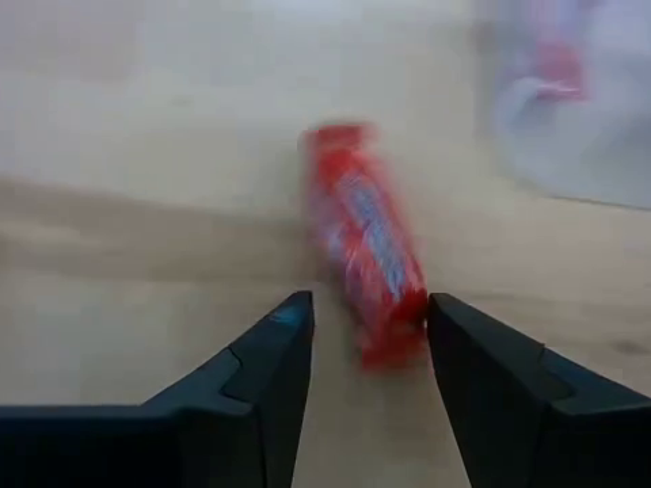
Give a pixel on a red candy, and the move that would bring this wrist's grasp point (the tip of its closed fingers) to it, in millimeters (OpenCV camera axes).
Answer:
[366, 258], offset (-4, -15, 0)

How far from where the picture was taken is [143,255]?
113 millimetres

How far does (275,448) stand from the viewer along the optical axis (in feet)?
0.22

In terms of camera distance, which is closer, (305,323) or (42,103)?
(305,323)

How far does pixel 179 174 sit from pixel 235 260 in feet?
0.09

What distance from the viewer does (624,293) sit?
4.81 inches

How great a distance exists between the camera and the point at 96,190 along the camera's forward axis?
0.12 meters

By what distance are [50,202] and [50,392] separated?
47mm

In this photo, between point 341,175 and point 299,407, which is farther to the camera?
point 341,175

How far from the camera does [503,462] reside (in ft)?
0.23

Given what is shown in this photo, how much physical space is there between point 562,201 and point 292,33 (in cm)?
9.5

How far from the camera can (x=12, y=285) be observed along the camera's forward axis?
109 millimetres

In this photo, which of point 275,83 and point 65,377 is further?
point 275,83

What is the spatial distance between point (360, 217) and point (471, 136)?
0.05m

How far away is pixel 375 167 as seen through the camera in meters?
0.12

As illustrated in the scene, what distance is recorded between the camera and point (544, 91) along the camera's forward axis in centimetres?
13.5

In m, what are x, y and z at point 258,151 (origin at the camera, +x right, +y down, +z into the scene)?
(-0.018, -0.026, 0.123)

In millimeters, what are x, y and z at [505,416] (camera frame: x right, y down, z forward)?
(29, 28, 70)
